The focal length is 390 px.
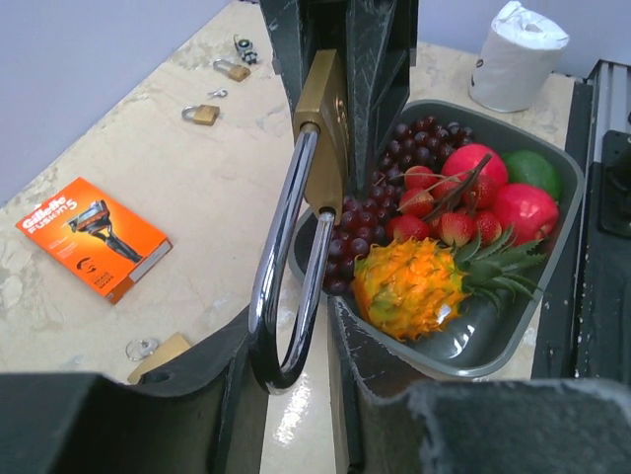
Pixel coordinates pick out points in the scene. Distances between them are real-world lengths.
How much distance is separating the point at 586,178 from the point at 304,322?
593mm

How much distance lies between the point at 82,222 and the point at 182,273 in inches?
5.89

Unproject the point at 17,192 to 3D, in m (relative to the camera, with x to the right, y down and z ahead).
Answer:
(-0.434, -0.068, 0.541)

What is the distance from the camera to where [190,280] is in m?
0.464

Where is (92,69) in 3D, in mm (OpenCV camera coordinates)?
(-355, -263, 588)

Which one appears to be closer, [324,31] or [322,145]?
[322,145]

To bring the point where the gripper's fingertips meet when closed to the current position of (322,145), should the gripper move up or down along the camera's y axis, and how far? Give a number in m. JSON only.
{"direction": "up", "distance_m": 0.058}

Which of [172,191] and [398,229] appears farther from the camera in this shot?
[172,191]

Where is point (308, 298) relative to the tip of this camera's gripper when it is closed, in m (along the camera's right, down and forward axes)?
(0.004, -0.005, -0.022)

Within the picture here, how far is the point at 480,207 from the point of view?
1.423 feet

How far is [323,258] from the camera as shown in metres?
0.140

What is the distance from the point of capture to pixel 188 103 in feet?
2.110

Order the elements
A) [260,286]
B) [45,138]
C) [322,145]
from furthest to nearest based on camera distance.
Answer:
[45,138] > [322,145] > [260,286]

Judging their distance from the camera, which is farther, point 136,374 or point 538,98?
point 538,98

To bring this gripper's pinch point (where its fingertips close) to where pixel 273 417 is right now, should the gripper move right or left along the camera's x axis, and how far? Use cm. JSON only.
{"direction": "left", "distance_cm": 4.0}

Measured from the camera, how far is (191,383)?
0.068 meters

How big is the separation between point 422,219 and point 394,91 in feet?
0.842

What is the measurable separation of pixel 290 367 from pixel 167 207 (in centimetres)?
46.6

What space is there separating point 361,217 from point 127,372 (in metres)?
0.301

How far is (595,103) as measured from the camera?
639mm

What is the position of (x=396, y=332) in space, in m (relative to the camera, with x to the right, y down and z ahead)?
(0.071, 0.087, 0.365)

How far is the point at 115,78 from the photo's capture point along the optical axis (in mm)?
630

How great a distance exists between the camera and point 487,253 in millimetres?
394

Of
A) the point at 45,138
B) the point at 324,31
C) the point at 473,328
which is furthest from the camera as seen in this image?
the point at 45,138

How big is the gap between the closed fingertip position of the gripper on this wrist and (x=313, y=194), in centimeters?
4.4

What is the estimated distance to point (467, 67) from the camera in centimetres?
69.1

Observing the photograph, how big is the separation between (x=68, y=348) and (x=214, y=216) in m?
0.224
